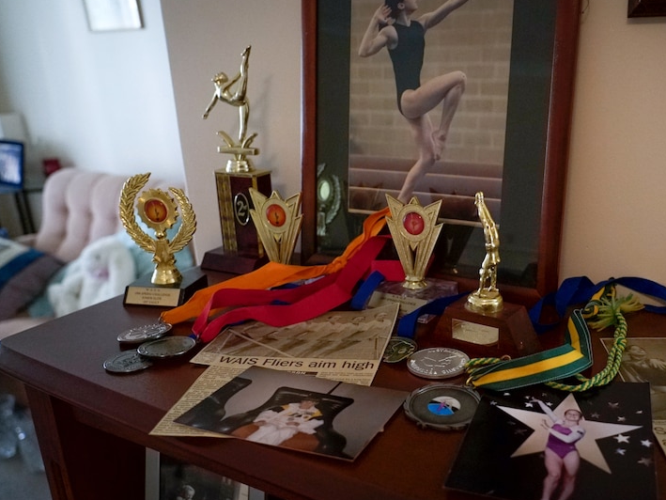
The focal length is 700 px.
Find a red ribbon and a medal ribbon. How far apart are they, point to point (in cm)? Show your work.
Red ribbon: pixel (291, 297), depth ~ 63.9 cm
Medal ribbon: pixel (277, 273), depth ~ 67.6 cm
Offset in the image plane ~ 2.7 cm
Depth offset = 67.6 - 63.9 = 3.7 cm
Distance = sqrt(offset in the image plane**2 + depth offset**2) = sqrt(2.7**2 + 3.7**2) = 4.6 cm
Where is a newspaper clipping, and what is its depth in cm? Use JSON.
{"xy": [288, 352], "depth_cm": 57.0}
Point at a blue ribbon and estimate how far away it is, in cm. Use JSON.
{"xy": [589, 289], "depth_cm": 63.3}
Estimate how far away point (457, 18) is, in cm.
62.1
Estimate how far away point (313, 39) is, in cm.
68.9
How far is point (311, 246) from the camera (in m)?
0.737
